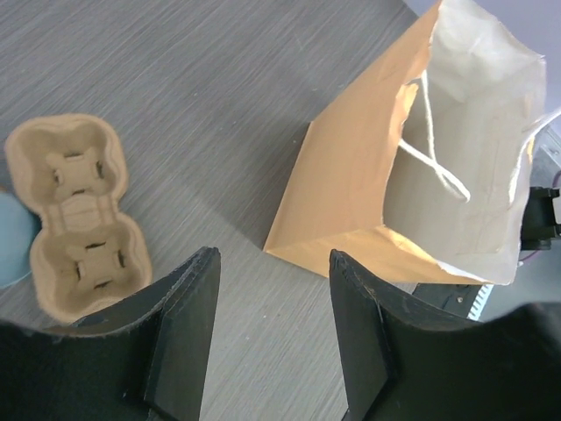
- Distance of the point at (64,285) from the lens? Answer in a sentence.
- From the lens, the point at (64,285) is about 0.35 m away.
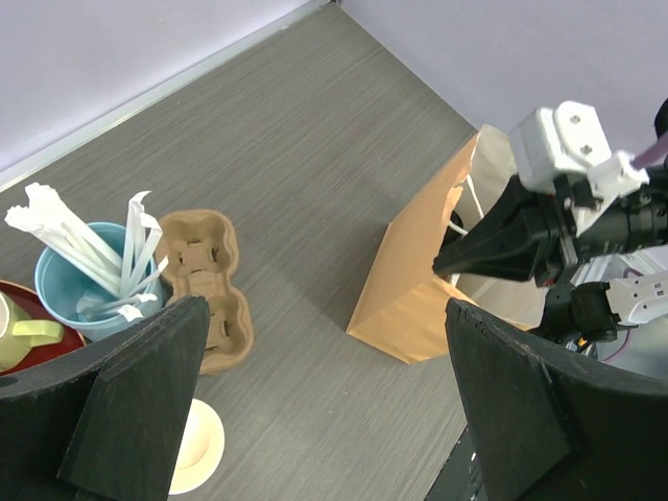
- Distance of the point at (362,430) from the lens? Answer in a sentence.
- From the lens, the point at (362,430) is about 0.57 m away.
